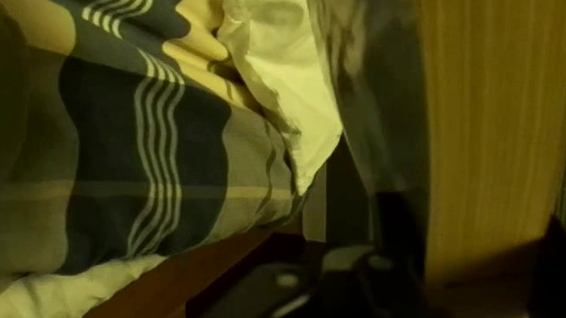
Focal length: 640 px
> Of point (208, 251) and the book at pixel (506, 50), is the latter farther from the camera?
no
